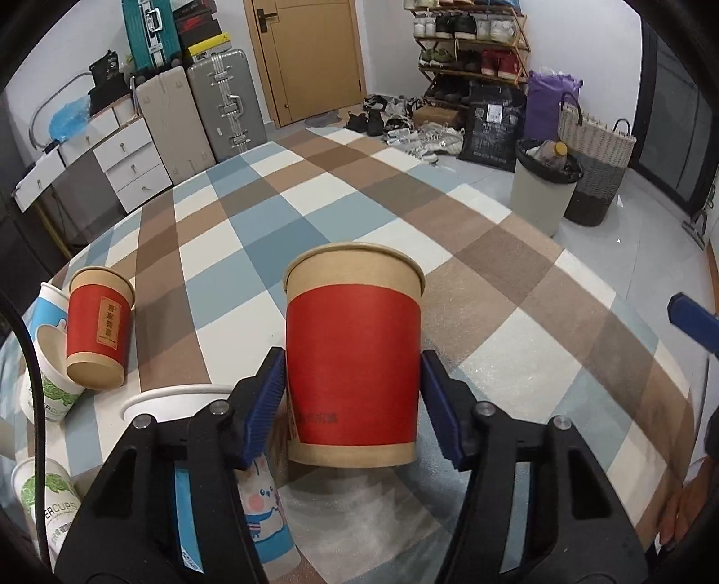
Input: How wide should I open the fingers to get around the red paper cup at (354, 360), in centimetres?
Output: Approx. 5.4cm
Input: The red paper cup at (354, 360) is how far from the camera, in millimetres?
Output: Approx. 93mm
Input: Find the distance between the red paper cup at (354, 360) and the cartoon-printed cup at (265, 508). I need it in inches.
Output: Approx. 2.8in
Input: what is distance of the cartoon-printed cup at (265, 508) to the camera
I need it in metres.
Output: Approx. 0.074m
